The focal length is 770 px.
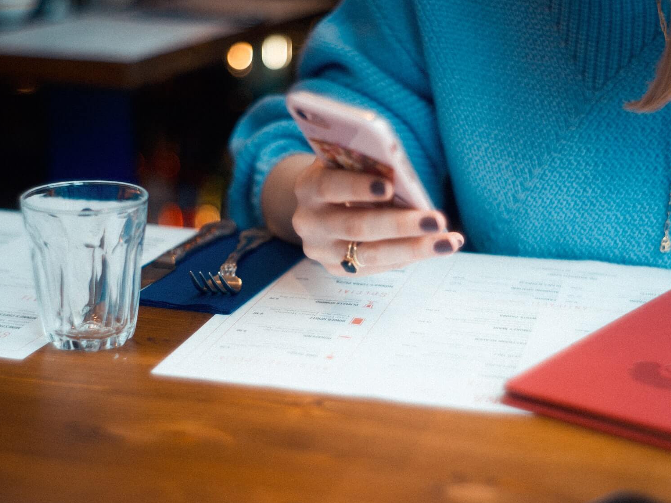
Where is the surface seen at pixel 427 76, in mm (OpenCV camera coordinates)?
(129, -246, 1080)

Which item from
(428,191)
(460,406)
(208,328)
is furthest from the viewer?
(428,191)

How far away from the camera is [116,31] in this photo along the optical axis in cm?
229

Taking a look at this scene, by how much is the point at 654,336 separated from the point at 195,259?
1.49ft

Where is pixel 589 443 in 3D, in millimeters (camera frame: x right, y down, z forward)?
(165, 125, 499)

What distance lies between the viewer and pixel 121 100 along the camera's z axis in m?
2.11

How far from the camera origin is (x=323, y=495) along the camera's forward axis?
1.47ft

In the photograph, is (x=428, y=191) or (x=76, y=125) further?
(x=76, y=125)

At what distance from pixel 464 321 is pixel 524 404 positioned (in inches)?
5.7

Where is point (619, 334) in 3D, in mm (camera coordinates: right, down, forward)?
(228, 67, 619)

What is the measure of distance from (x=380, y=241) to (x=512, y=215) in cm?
38

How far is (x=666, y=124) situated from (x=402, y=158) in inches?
20.1

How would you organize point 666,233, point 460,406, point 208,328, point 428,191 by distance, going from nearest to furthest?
point 460,406, point 208,328, point 666,233, point 428,191

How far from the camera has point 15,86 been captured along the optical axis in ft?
6.90

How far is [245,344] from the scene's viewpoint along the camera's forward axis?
631 millimetres

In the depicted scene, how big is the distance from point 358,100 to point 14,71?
4.15 feet

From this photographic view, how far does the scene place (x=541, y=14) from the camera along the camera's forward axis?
1000mm

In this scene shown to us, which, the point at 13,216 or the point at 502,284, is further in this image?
the point at 13,216

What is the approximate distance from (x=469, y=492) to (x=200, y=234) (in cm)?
51

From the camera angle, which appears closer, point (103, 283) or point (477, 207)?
point (103, 283)

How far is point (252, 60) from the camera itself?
313 centimetres

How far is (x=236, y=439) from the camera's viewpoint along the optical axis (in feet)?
1.65

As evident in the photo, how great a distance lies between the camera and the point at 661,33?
37.0 inches
